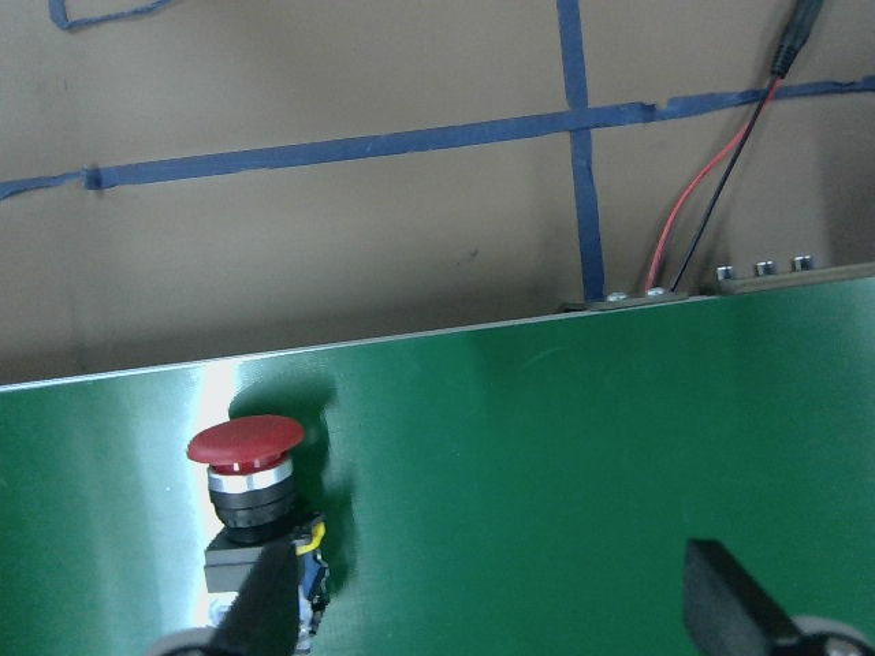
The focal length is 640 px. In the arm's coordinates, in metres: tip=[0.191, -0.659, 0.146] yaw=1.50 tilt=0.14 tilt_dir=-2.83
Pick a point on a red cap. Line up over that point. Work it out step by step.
Red cap: pixel (248, 444)
Where the gripper would land: (483, 483)
Gap right in the picture: about -0.082 m
Gap up in the picture: about 0.019 m
Picture right, in the arm's axes = (cos(yaw), sin(yaw)) = (cos(1.50), sin(1.50)) = (0.071, 0.997)
Picture up, in the arm's axes = (-sin(yaw), cos(yaw)) = (-0.997, 0.071)
Move = gap right * picture right + gap up * picture up = -0.082 * (0.071, 0.997) + 0.019 * (-0.997, 0.071) = (-0.025, -0.080) m
Target = tip + move = (0.191, -0.659) + (-0.025, -0.080) = (0.166, -0.739) m
Length of the move = sqrt((-0.025)^2 + (-0.080)^2) = 0.084 m
Lined up to begin with (within 0.02 m)? 0.084 >= 0.02, so no
